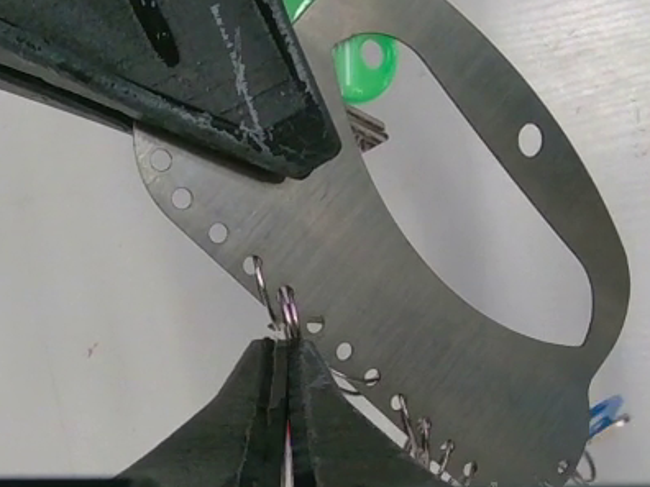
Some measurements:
Which of these is closer to the viewer: pixel (460, 418) or pixel (168, 33)? Going with pixel (168, 33).
Give an estimate of the distance between pixel (18, 20) and pixel (196, 97). Measure in cm. About 3 centimetres apart.
Pixel (2, 192) or pixel (196, 97), which one's closer? I'd say pixel (196, 97).
Please tell me the depth of pixel (634, 186) as seen from the camera. Measure in cm. Around 33 centimetres.
does pixel (18, 20) sit further than 30 centimetres away from the lens
Write 1 for yes and 0 for no. 0
What's the z-distance of pixel (207, 99) from the camera in cm? I'd estimate 13 centimetres.
Taking depth into account, what's the distance between pixel (460, 418) and pixel (634, 186) in cm? Best guess: 20 centimetres.
